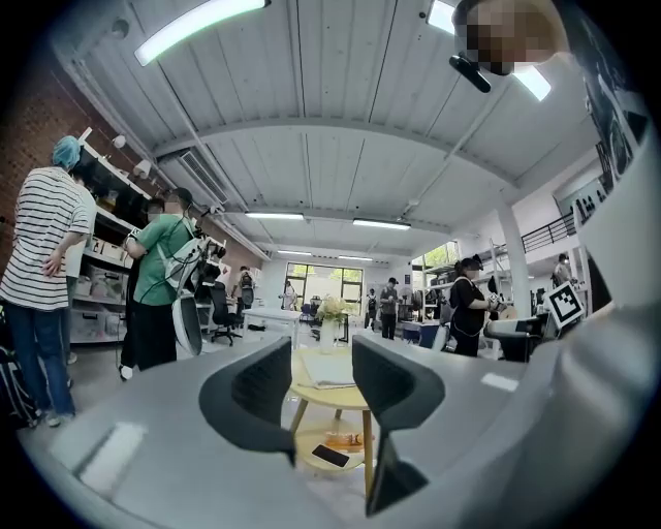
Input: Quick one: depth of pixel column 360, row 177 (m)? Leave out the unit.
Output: 2.33
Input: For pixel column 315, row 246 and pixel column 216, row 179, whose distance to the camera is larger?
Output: pixel column 315, row 246
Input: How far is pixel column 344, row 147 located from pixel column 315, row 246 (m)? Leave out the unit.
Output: 3.18
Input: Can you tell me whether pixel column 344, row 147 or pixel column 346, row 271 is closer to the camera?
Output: pixel column 344, row 147
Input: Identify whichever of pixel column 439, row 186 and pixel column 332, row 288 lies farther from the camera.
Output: pixel column 332, row 288
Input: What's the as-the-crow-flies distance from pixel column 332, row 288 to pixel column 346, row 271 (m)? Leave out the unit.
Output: 0.74
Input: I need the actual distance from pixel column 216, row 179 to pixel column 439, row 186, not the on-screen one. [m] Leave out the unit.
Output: 3.97
